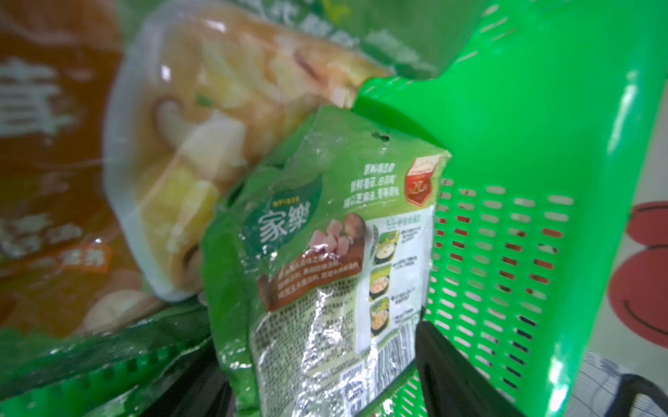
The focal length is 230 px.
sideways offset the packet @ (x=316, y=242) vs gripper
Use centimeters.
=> 0.5 cm left
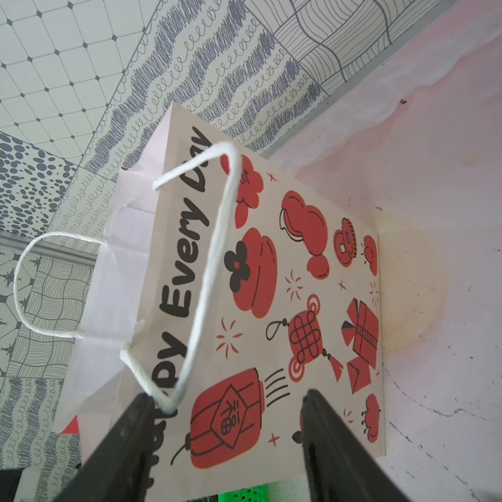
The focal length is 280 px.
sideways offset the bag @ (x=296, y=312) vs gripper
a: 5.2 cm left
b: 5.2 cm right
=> b
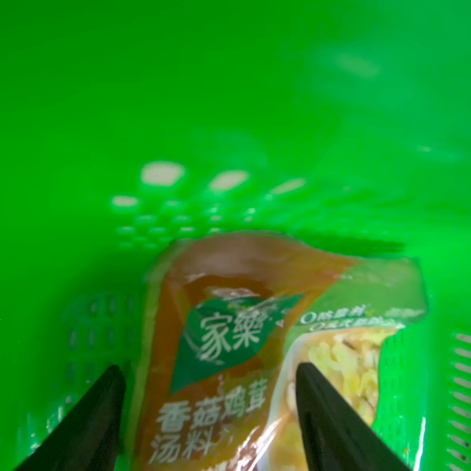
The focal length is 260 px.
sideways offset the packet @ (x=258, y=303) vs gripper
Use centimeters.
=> 1.5 cm right
